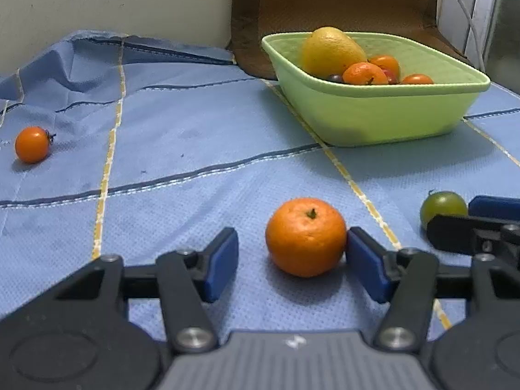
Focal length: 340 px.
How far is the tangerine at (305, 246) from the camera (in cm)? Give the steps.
Physical size ≈ 3.7 cm
Opposite edges: (304, 278), (307, 197)
Size in the image = sqrt((307 - 304)^2 + (278 - 197)^2) = 81 px
Distance = focal length * physical size / size in the image = 340 * 3.7 / 81 = 15.5 cm
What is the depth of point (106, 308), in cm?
6.2
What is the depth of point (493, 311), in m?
0.060
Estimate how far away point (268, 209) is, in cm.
19.5
